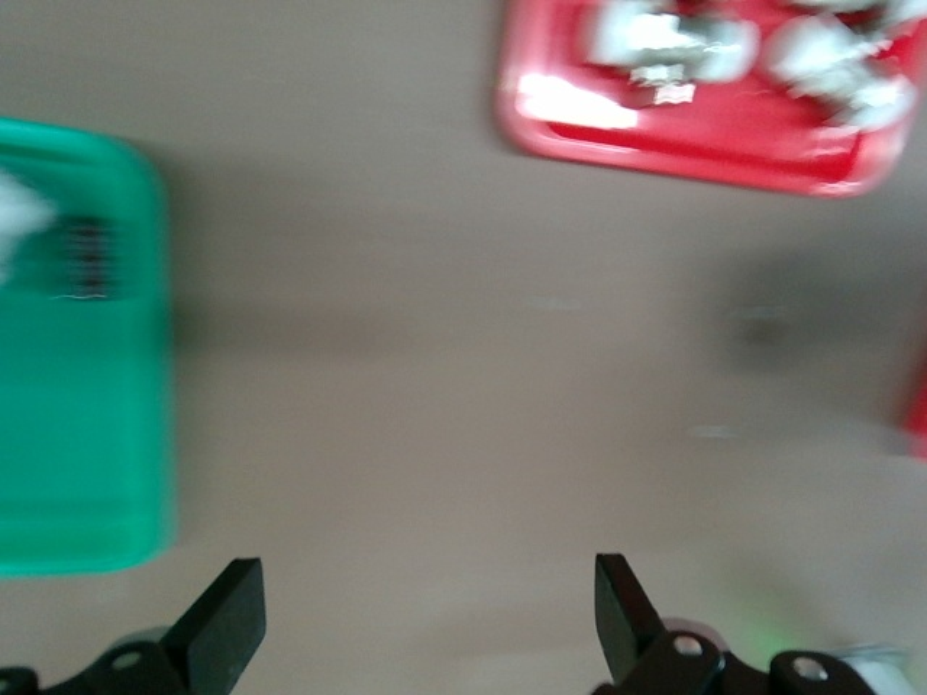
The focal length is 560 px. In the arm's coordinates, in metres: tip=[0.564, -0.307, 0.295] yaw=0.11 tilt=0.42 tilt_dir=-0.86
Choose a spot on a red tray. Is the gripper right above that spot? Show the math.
Red tray: pixel (742, 133)
Where the gripper would land: (356, 278)
Offset right in the image ~ 0.322 m
Offset up in the image ~ 0.093 m
Image right, in the arm's axes = (cos(yaw), sin(yaw)) = (cos(0.11), sin(0.11)) = (0.994, 0.110)
Image up, in the arm's axes = (-sin(yaw), cos(yaw)) = (-0.110, 0.994)
Move = offset right * image right + offset up * image up = 0.322 * (0.994, 0.110) + 0.093 * (-0.110, 0.994) = (0.310, 0.128) m
Goal = tip + move = (0.564, -0.307) + (0.310, 0.128) = (0.874, -0.179) m
Length of the move = sqrt(0.310**2 + 0.128**2) = 0.335 m
Lined up (within 0.02 m)? 0.335 >= 0.02, so no
